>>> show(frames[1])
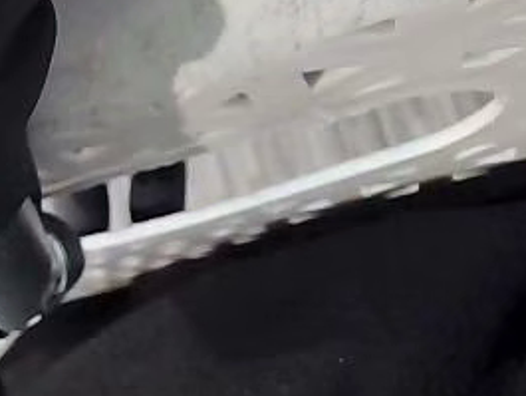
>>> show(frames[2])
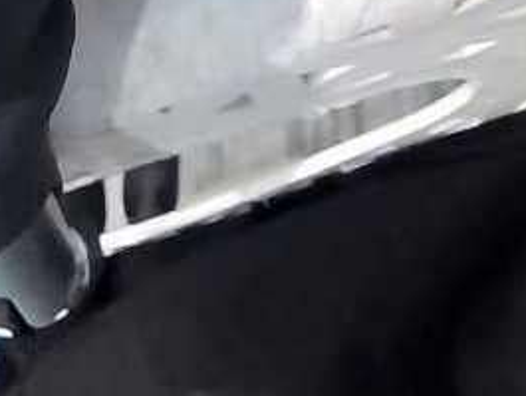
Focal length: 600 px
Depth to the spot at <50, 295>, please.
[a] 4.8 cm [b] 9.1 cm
b
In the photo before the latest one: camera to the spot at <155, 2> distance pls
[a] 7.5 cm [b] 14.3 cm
a
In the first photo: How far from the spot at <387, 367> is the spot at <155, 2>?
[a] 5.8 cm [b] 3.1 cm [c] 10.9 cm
c
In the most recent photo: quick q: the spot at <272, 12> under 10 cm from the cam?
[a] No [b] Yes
b
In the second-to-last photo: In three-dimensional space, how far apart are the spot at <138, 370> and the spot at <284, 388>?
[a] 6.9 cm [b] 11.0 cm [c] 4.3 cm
c
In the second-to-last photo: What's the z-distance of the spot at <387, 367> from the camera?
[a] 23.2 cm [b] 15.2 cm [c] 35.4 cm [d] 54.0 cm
b
